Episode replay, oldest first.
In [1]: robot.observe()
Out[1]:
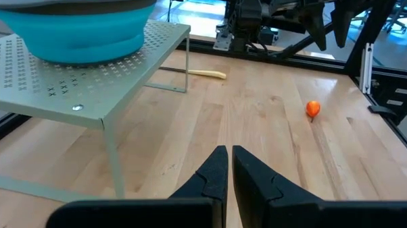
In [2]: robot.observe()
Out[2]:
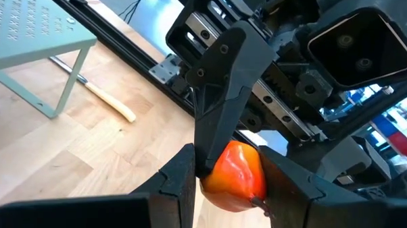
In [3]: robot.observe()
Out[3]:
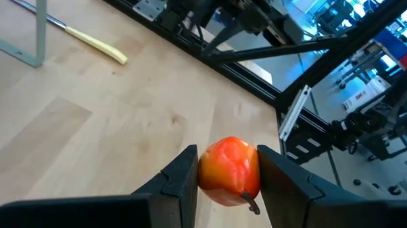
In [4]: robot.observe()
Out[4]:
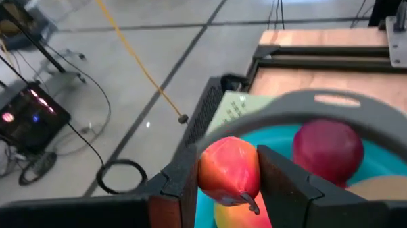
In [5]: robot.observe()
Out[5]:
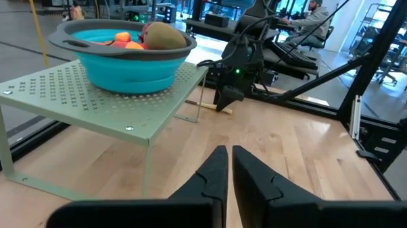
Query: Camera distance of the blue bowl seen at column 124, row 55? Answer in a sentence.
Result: That's 10.4 inches.
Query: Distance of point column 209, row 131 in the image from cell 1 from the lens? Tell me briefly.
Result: 16.5 inches or so.
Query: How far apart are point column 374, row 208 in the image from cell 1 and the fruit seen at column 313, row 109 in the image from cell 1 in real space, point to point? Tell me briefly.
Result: Straight line: 19.2 inches.
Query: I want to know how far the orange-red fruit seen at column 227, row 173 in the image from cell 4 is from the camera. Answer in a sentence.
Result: The camera is 3.4 inches from the orange-red fruit seen at column 227, row 173 in the image from cell 4.
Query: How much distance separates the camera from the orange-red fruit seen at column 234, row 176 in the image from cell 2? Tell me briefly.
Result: Roughly 3.5 inches from the viewpoint.
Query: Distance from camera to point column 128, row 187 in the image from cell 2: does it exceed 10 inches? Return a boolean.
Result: True
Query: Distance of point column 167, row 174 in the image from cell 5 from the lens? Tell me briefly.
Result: Close to 16.2 inches.
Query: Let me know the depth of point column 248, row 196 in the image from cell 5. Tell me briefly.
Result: 3.0 inches or so.
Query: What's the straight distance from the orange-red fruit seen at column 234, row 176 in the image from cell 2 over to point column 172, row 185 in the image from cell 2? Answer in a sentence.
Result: They're about 1.2 inches apart.
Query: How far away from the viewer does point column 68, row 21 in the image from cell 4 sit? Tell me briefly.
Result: Roughly 162.5 inches from the viewpoint.
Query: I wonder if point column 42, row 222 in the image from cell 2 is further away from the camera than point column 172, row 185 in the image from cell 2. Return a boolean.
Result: False
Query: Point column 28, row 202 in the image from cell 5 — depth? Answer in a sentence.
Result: It's 12.5 inches away.
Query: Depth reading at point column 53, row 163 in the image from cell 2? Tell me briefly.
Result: Around 11.4 inches.
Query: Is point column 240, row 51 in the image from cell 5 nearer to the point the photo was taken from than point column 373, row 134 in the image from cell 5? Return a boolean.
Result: True
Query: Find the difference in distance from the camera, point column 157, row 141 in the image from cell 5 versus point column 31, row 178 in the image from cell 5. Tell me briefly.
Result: 5.6 inches farther.
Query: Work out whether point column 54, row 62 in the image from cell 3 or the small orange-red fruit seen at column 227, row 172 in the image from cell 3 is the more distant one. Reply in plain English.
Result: Point column 54, row 62 in the image from cell 3, by depth.
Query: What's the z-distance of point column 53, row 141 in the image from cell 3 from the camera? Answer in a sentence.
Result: The depth is 10.4 inches.
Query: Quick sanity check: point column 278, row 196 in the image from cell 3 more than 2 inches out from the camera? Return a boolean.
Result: True
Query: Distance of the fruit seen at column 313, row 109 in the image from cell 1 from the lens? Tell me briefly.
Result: Depth: 18.6 inches.
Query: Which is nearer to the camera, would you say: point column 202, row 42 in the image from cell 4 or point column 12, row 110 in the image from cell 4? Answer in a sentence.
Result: Point column 12, row 110 in the image from cell 4 is closer.
